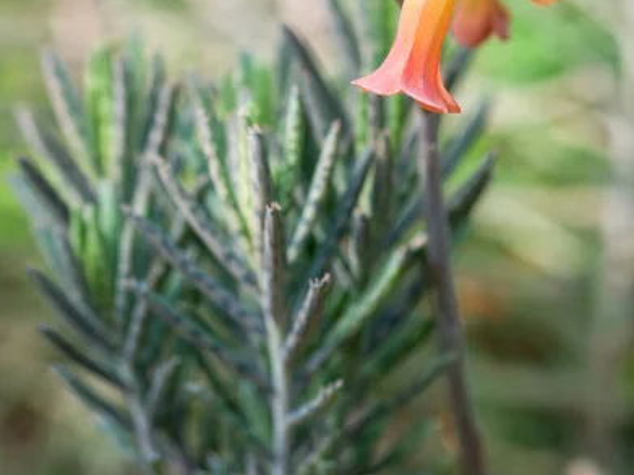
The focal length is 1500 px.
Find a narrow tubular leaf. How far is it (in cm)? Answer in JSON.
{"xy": [130, 243], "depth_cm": 31.0}
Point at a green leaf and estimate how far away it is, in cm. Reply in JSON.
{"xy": [317, 192], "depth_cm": 28.8}
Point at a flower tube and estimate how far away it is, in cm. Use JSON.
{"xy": [422, 34], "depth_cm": 27.0}
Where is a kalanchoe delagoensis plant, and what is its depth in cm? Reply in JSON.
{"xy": [237, 269], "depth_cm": 29.6}
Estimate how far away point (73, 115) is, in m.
0.34
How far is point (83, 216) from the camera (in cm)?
31.1
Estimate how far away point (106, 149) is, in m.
0.33
